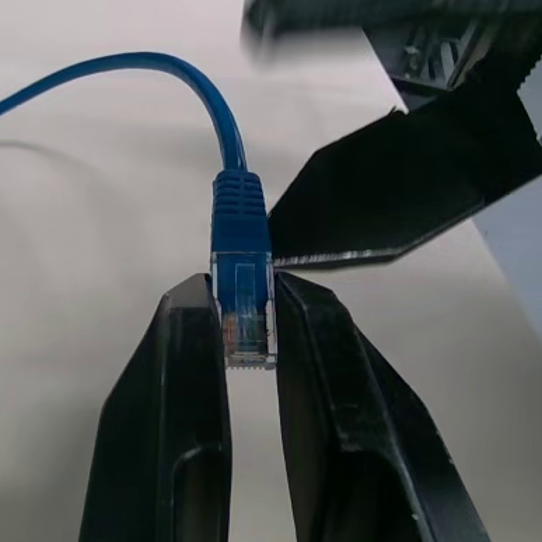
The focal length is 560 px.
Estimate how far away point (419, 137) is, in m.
0.122
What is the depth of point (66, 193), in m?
0.221
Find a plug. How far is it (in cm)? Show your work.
Position in the image: (241, 240)
Edge pixels: (211, 270), (272, 267)
Size in the image = √((272 - 211)² + (270 - 267)²) = 61 px
Actual size ≈ 1.1 cm
Depth = focal length × actual size / size in the image = 560 × 1.1 / 61 = 10.1 cm
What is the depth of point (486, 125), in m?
0.119
